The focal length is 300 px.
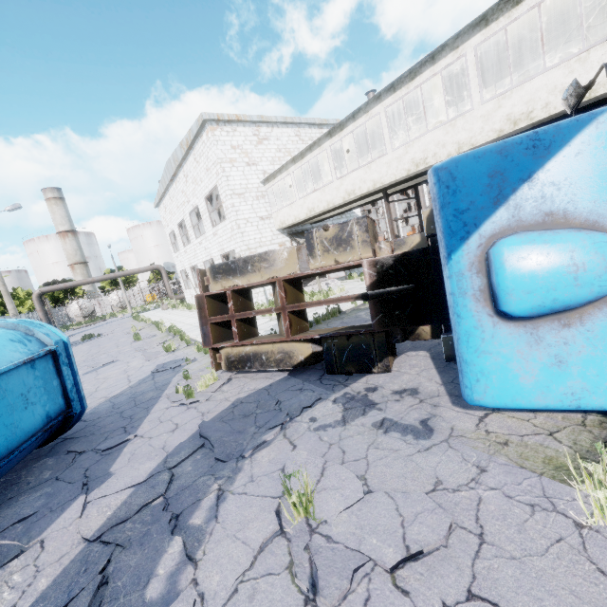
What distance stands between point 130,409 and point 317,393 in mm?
4796

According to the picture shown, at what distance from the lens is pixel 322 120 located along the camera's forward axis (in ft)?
69.5

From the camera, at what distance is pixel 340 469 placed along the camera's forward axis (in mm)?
3643

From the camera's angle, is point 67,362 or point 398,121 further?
point 398,121

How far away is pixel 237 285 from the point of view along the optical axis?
750cm

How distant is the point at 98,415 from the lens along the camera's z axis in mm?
7461

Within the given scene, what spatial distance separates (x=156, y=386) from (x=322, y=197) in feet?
36.7

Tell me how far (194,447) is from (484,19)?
482 inches

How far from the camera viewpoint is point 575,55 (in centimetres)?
692

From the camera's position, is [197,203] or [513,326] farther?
[197,203]

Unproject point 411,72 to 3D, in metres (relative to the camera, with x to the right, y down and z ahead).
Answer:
(3.52, -7.56, 9.93)

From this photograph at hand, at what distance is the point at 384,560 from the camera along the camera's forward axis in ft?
8.32

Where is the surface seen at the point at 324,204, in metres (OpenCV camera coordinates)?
(1.06, -4.92, 15.08)

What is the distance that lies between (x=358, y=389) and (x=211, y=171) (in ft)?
57.1

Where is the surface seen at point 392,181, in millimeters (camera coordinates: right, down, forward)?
(3433, -4718, 11750)

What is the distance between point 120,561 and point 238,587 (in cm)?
138

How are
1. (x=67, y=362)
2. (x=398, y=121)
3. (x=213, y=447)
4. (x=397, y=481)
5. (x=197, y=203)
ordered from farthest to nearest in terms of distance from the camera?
(x=197, y=203) → (x=398, y=121) → (x=67, y=362) → (x=213, y=447) → (x=397, y=481)

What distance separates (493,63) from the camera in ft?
35.9

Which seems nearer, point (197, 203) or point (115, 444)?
point (115, 444)

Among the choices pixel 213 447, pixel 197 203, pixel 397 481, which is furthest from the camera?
pixel 197 203

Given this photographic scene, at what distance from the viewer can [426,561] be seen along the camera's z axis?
249 centimetres

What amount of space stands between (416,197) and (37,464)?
1535 centimetres

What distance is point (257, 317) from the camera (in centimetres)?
1519
